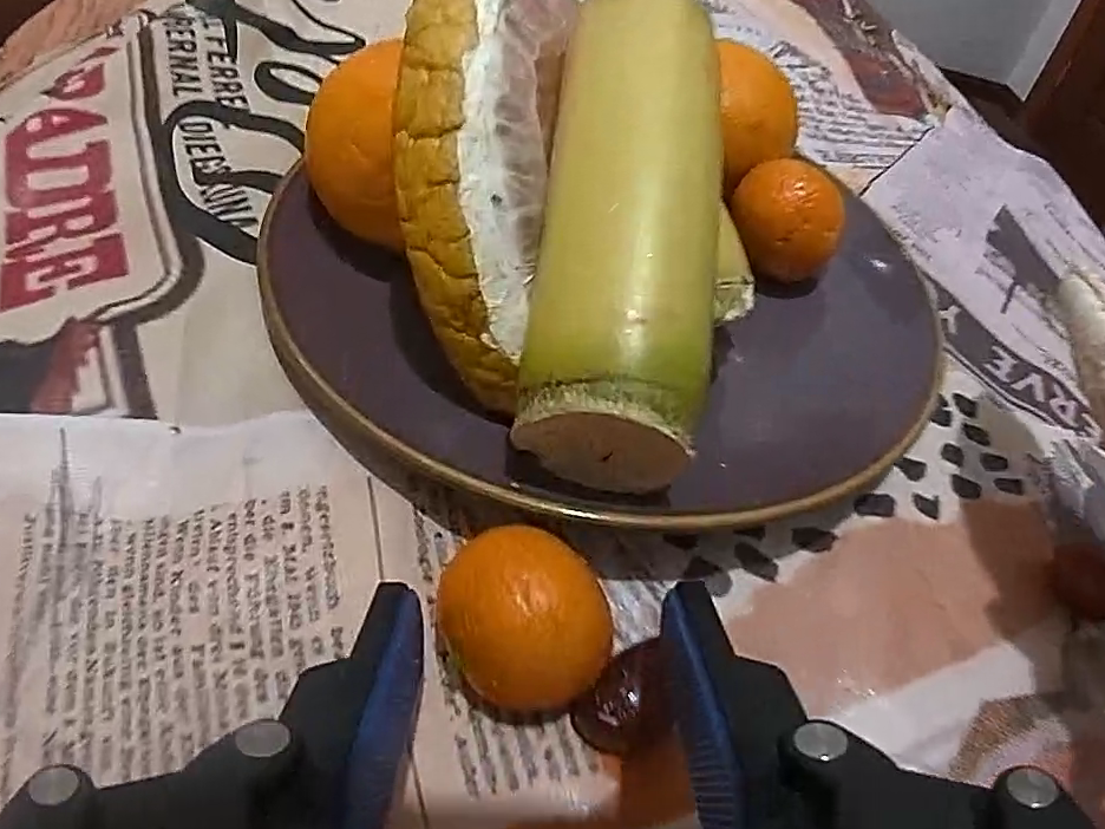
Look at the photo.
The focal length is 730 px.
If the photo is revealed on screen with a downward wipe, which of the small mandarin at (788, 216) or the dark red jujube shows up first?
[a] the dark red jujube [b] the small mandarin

[b]

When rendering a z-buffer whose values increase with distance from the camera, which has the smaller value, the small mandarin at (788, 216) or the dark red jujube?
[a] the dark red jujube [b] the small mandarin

[a]

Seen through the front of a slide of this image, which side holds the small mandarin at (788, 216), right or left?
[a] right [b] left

[a]

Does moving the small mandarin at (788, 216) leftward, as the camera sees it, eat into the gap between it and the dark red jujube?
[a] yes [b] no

[a]

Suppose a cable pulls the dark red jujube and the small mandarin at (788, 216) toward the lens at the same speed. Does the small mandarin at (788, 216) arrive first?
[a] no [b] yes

[a]

